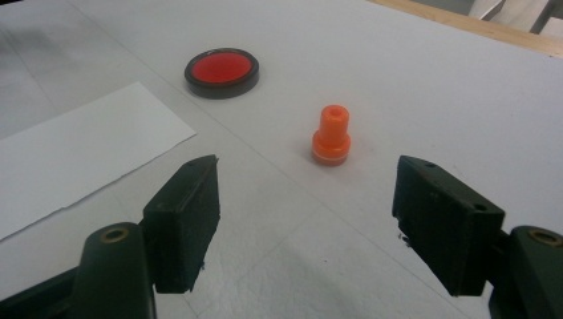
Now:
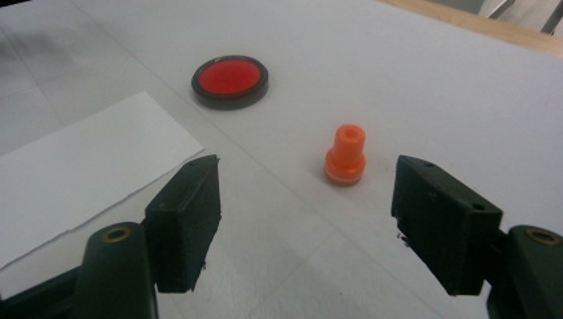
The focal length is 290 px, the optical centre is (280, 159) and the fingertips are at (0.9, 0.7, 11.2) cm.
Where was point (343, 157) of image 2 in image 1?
[328, 137]
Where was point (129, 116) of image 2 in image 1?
[123, 104]
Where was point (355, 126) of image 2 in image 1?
[339, 107]
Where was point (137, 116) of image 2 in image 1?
[131, 104]
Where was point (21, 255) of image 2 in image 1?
[17, 231]
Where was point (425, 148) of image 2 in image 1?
[412, 134]
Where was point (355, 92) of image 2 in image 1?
[342, 81]
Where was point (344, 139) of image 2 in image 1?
[329, 119]
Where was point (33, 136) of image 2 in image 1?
[28, 123]
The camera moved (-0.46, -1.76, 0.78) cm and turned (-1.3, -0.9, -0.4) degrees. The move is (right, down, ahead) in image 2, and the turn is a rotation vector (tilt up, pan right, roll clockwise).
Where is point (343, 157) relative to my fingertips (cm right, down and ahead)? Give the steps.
In image 1: (328, 137)
Lens distortion: small
Without the rotation = (328, 137) rotated by (1.3, 0.9, 0.4) degrees = (333, 131)
Disparity in y = 131 - 157 = -26 px
Pixels from centre = 131 - 159 = -28 px
Depth = (focal length × move down - pixels from centre × move ahead) / disparity = (290 × (-1.76) - (-28) × 0.78) / (-26) = (-510.4 - (-21.84)) / (-26) = -488.56 / (-26) = 18.8 cm
Right of the camera = (x - centre x) × depth / focal length = (343 - 280) × 18.8 / 290 = 4.1 cm
Down from the camera = (y - centre y) × depth / focal length = (157 - 159) × 18.8 / 290 = -0.1 cm
From the fingertips = (right, down, depth) - fingertips = (4.1, -0.1, 18.8) - (0.9, 0.7, 11.2) = (3.2, -0.8, 7.6) cm
Would the fingertips close on that exact spot? no
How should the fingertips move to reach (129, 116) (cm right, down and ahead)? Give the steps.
In image 1: (123, 104)
Lens distortion: small
Without the rotation = (123, 104) rotated by (1.3, 0.9, 0.4) degrees = (129, 97)
Disparity in y = 97 - 116 = -19 px
Pixels from centre = 97 - 159 = -62 px
Depth = (focal length × move down - pixels from centre × move ahead) / disparity = (290 × (-1.76) - (-62) × 0.78) / (-19) = (-510.4 - (-48.36)) / (-19) = -462.04 / (-19) = 24.3 cm
Right of the camera = (x - centre x) × depth / focal length = (129 - 280) × 24.3 / 290 = -12.7 cm
Down from the camera = (y - centre y) × depth / focal length = (116 - 159) × 24.3 / 290 = -3.6 cm
From the fingertips = (right, down, depth) - fingertips = (-12.7, -3.6, 24.3) - (0.9, 0.7, 11.2) = (-13.6, -4.3, 13.1) cm
Would the fingertips close on that exact spot? no
